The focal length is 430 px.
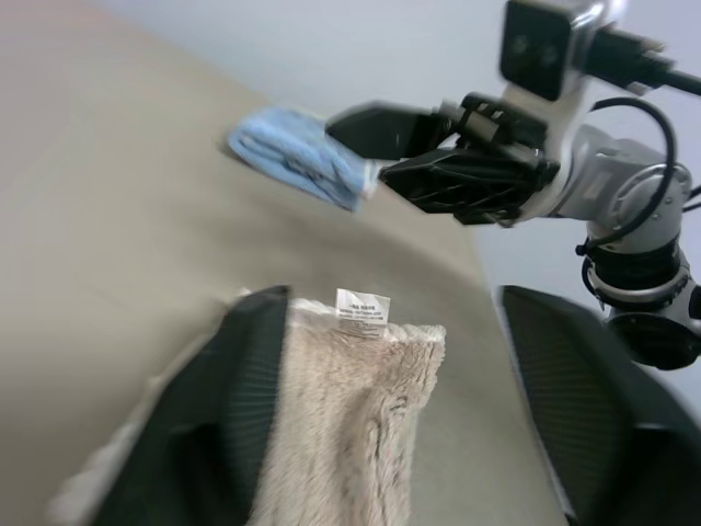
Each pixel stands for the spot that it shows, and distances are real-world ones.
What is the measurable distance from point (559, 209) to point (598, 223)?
0.162ft

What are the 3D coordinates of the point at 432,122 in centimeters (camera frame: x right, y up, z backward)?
(4.7, 8.3, -24.9)

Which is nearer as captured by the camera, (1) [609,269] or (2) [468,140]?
(2) [468,140]

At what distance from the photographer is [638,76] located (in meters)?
0.18

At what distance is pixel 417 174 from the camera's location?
19.9cm

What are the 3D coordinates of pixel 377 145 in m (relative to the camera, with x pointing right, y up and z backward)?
(0.015, 0.068, -0.244)

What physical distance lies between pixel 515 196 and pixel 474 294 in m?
0.25

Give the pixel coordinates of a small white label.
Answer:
(362, 306)

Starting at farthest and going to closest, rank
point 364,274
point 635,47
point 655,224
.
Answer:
point 364,274 > point 655,224 > point 635,47

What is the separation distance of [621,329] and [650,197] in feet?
0.40

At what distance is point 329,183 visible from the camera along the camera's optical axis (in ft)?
1.45

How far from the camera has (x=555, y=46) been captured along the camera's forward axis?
0.622ft

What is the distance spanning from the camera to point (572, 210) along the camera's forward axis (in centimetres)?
26.6

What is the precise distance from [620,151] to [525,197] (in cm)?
9.3

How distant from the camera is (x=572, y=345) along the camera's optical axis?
0.07m

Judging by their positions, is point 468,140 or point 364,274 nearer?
point 468,140

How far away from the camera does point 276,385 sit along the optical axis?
91mm

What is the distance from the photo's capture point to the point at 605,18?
18.4 centimetres
